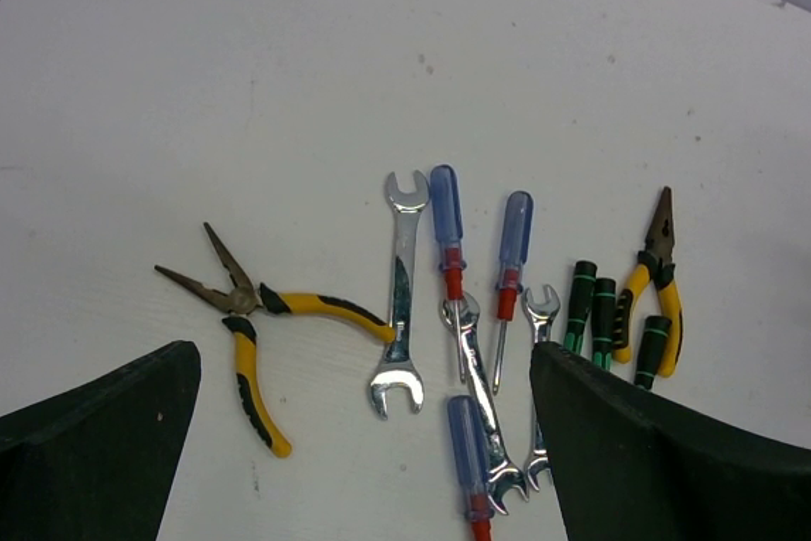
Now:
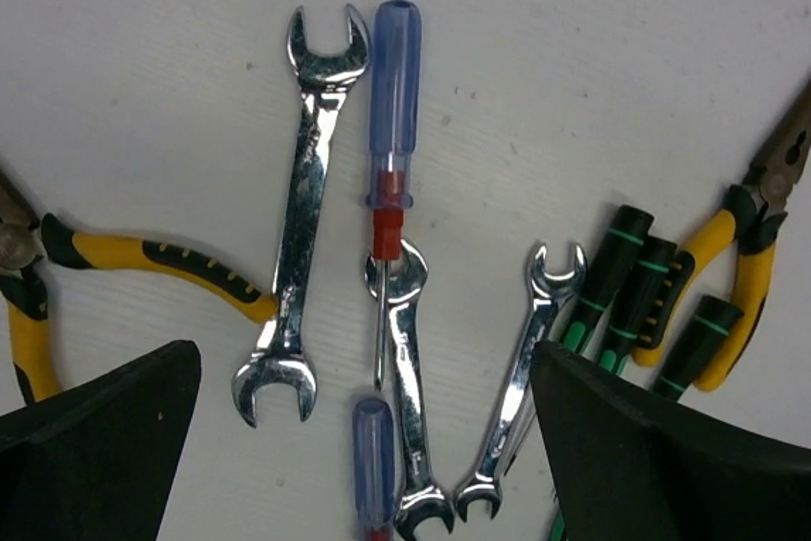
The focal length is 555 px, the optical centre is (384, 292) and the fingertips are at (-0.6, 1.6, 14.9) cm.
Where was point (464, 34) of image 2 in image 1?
[476, 182]
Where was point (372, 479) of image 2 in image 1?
[469, 451]
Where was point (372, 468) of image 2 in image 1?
[467, 442]
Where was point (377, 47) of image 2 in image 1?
[433, 189]
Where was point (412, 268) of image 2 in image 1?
[470, 307]
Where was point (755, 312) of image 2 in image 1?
[677, 320]
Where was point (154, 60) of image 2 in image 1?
[316, 201]
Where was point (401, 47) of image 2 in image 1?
[448, 187]
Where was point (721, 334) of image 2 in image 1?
[663, 336]
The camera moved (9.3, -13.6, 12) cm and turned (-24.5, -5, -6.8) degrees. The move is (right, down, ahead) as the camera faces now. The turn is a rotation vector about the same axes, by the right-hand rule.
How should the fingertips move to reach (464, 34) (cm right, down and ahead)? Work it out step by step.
Same point in image 1: (476, 182)
Lens distortion: small
Corrected for the turn = (476, 182) rotated by (24.5, 5, 6.8) degrees = (583, -93)
Shift in y = -93 - 34 = -127 px
Pixels from centre = -93 - 292 = -385 px
Depth = (focal length * move down - pixels from centre * move ahead) / shift = (555 * (-13.6) - (-385) * 12) / (-127) = (-7548 - (-4620)) / (-127) = -2928 / (-127) = 23.1 cm
Right of the camera = (x - centre x) * depth / focal length = (464 - 384) * 23.1 / 555 = 3.3 cm
Down from the camera = (y - centre y) * depth / focal length = (34 - 292) * 23.1 / 555 = -10.7 cm
Offset = (right, down, depth) - fingertips = (3.3, -10.7, 23.1) - (-0.6, 1.6, 14.9) = (3.9, -12.3, 8.2) cm
Between the fingers? no
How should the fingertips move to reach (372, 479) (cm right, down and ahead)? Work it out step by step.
Same point in image 1: (469, 451)
Lens distortion: small
Corrected for the turn = (469, 451) rotated by (24.5, 5, 6.8) degrees = (511, 222)
Shift in y = 222 - 479 = -257 px
Pixels from centre = 222 - 292 = -70 px
Depth = (focal length * move down - pixels from centre * move ahead) / shift = (555 * (-13.6) - (-70) * 12) / (-257) = (-7548 - (-840)) / (-257) = -6708 / (-257) = 26.1 cm
Right of the camera = (x - centre x) * depth / focal length = (372 - 384) * 26.1 / 555 = -0.6 cm
Down from the camera = (y - centre y) * depth / focal length = (479 - 292) * 26.1 / 555 = 8.8 cm
Offset = (right, down, depth) - fingertips = (-0.6, 8.8, 26.1) - (-0.6, 1.6, 14.9) = (0.0, 7.2, 11.2) cm
Between the fingers? no
